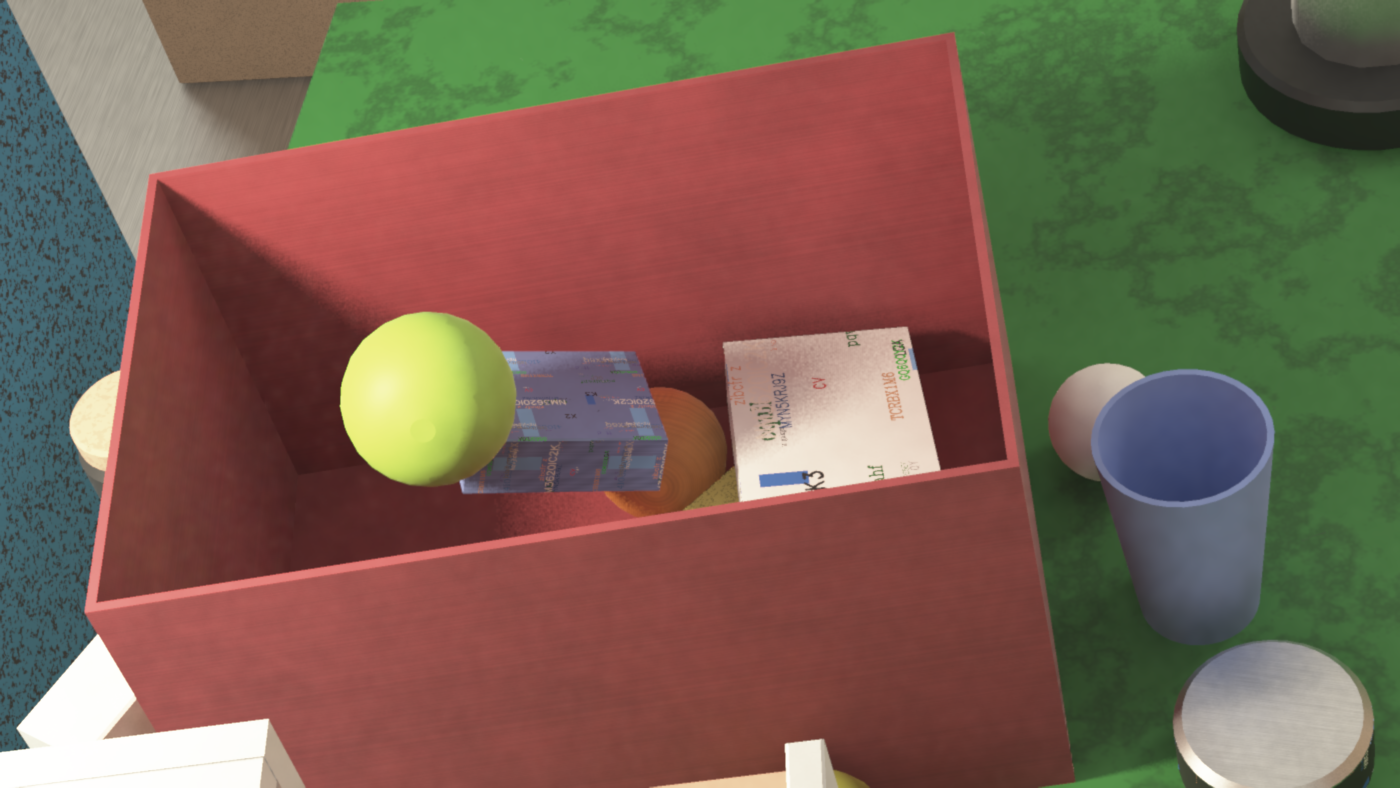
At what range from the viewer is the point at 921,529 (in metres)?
1.095

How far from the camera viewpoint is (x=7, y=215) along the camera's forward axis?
176.3cm

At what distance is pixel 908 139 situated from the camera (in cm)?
128.7

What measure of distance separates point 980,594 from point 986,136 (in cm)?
45.1

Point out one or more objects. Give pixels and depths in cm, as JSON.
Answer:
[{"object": "box", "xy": [577, 427], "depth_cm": 126.9}]

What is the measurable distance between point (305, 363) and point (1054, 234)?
398 millimetres

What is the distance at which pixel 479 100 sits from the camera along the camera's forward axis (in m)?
1.623

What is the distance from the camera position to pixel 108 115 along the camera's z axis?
315.0 cm

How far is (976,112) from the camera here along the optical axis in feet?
5.024

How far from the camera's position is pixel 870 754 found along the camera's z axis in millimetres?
1208

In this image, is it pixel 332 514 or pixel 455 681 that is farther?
pixel 332 514

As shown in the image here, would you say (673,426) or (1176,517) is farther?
(673,426)

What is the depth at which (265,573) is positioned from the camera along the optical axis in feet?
4.460

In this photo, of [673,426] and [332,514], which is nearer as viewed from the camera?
[673,426]

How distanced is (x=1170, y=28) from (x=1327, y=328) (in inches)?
9.70

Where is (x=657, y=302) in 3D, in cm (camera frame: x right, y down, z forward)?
(-2.1, -4.5, 136.1)

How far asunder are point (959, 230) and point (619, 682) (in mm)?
306

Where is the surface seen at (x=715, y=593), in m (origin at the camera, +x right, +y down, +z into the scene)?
(0.006, 0.081, 1.121)
